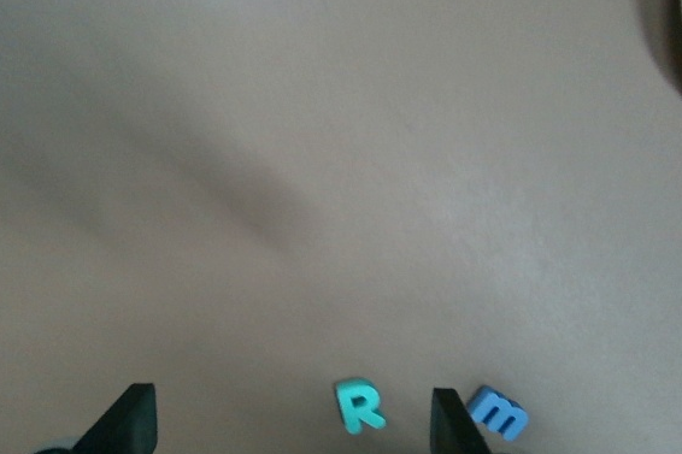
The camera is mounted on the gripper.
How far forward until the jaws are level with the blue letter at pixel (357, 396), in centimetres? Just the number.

13.5

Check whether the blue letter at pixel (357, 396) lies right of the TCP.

Yes

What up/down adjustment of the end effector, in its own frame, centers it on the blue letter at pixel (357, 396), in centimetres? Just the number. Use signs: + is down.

5.6

